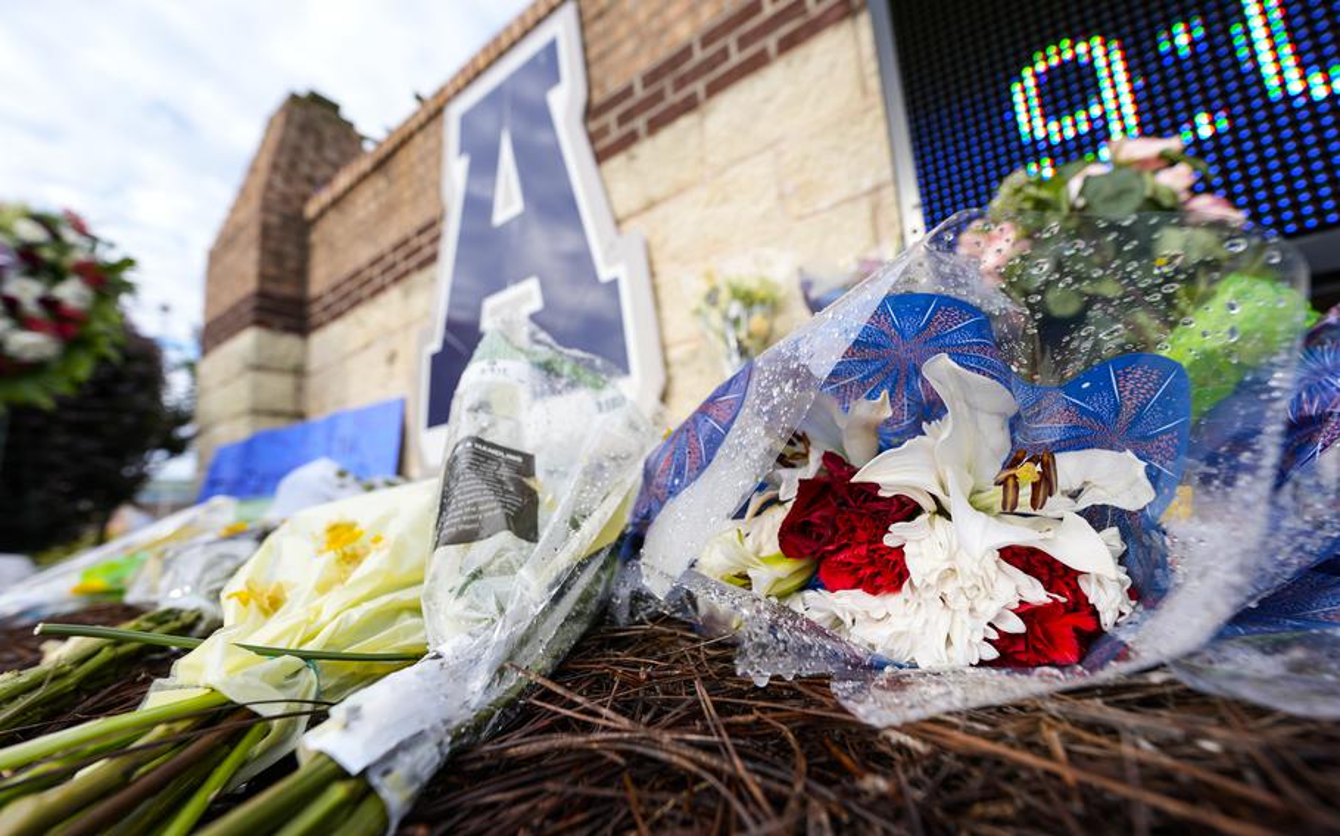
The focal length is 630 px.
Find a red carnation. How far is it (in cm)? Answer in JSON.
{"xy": [845, 530], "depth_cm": 32.0}
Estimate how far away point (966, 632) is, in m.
0.289
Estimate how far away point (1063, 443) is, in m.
0.311
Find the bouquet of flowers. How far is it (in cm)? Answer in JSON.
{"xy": [969, 490], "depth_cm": 30.2}
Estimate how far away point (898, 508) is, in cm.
31.4
